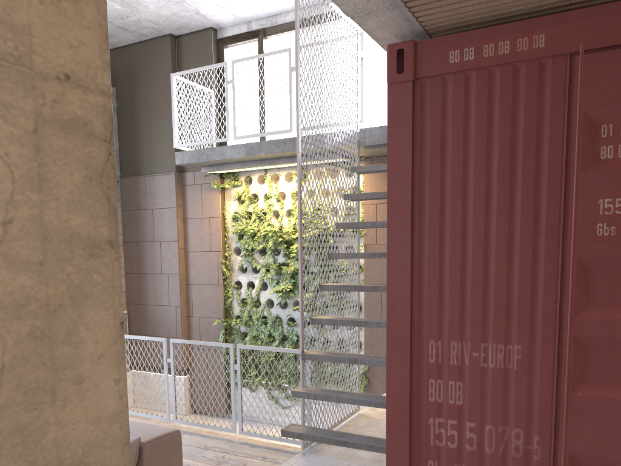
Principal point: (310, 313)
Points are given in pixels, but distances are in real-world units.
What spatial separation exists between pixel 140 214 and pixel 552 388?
699cm

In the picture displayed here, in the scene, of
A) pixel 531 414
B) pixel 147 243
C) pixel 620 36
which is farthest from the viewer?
pixel 147 243

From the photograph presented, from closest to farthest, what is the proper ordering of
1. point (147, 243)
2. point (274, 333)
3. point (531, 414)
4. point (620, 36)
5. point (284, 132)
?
point (620, 36), point (531, 414), point (284, 132), point (274, 333), point (147, 243)

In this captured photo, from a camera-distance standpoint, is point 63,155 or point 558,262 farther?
point 558,262

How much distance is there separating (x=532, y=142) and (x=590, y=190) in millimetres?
419

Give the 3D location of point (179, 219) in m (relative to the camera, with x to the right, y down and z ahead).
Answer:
(-2.00, -1.42, 8.10)

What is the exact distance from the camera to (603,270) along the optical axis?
2.91m

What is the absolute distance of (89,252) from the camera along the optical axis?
3.75 feet

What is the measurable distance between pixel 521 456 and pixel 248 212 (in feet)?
18.3

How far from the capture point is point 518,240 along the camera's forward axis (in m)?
3.10

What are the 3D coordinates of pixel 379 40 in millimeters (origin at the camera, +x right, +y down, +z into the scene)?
(436, -1727, 3369)

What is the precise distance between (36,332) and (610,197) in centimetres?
286

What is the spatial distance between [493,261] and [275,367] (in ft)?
16.5

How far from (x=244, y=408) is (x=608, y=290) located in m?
6.11

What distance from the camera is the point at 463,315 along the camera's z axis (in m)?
3.30

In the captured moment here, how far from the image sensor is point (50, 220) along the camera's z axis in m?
1.06

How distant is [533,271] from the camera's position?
309 centimetres

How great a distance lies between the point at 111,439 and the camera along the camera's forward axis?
3.99 ft

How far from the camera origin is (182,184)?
8.11 m

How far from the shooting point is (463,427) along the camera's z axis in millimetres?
3377

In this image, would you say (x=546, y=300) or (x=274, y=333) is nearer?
(x=546, y=300)

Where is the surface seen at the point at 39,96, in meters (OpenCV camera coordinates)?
(-0.52, -0.42, 1.03)

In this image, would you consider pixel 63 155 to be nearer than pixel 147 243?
Yes
